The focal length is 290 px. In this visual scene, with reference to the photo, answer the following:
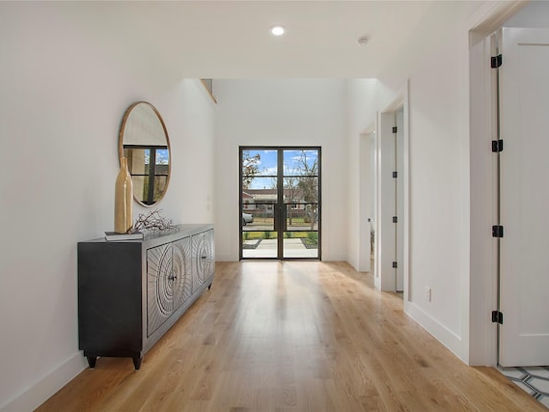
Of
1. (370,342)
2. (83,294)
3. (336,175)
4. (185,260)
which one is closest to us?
(83,294)

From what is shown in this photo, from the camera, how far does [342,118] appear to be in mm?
5729

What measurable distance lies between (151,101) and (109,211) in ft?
4.50

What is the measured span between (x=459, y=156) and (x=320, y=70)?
2.18m

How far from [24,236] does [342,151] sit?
5.07m

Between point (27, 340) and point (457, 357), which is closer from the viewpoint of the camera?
point (27, 340)

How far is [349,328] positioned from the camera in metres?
2.55

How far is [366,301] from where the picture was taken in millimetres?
3291

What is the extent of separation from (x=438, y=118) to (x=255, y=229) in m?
4.09

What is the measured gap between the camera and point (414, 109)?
274cm

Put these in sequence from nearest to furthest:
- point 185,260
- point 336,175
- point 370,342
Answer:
point 370,342, point 185,260, point 336,175

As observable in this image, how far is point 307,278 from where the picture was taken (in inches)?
171

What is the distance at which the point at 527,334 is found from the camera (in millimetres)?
1872

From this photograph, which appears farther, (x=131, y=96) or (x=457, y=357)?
(x=131, y=96)

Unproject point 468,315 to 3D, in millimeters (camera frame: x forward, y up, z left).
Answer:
(1908, -736, -1298)

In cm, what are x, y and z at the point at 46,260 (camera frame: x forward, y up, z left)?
(169, -31, 128)

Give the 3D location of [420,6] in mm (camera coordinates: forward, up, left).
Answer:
(2353, 1636, -1197)

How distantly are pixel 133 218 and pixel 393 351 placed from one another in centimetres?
242

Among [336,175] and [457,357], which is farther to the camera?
[336,175]

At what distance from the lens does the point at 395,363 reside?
6.44ft

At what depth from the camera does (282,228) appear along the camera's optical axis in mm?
5806

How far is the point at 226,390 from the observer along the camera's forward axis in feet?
5.59

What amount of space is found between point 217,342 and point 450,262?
6.24 ft
